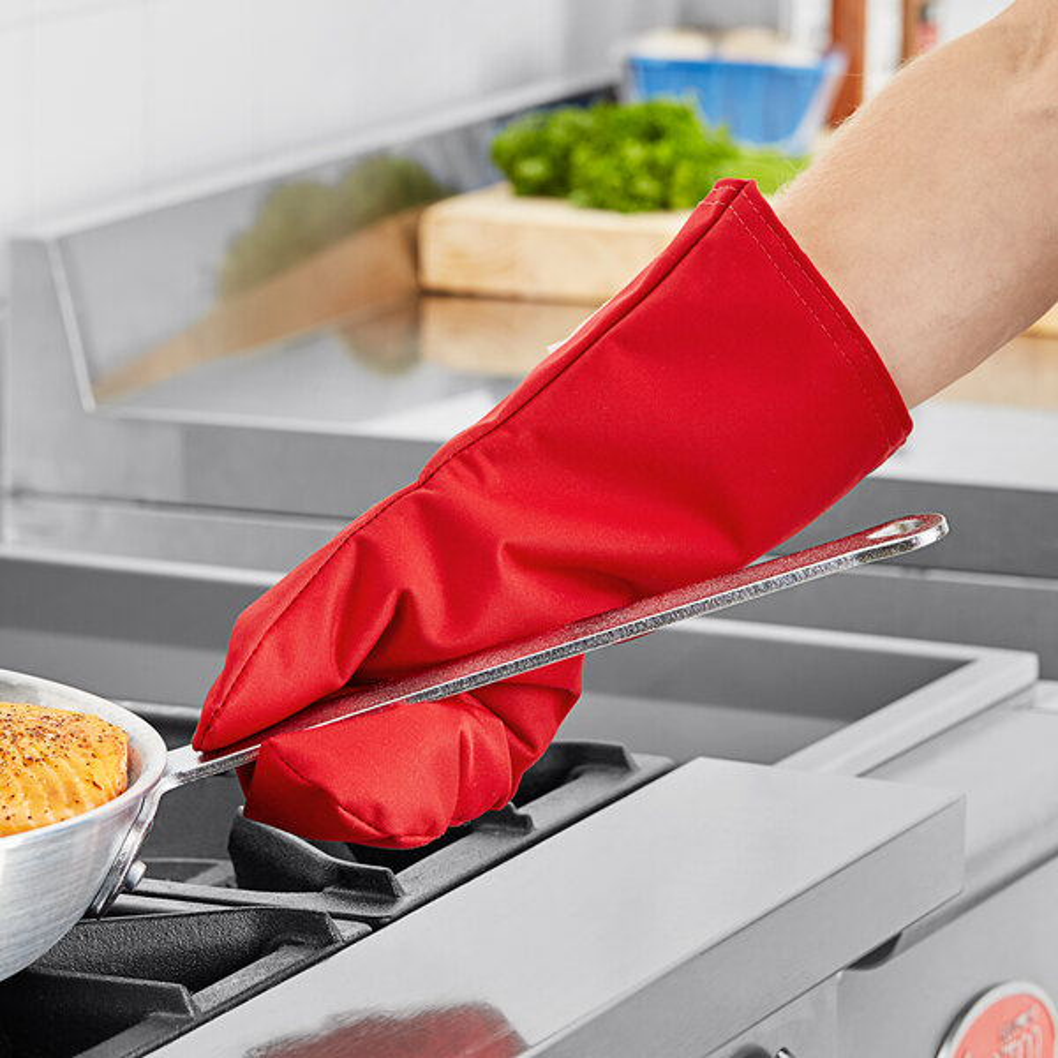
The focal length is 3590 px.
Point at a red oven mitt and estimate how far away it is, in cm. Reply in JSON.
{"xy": [559, 524], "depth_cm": 127.2}
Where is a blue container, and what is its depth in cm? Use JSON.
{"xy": [746, 94], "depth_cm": 336.4}
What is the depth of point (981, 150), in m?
1.297
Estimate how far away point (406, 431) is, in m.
2.271
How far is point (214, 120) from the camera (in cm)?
272.5
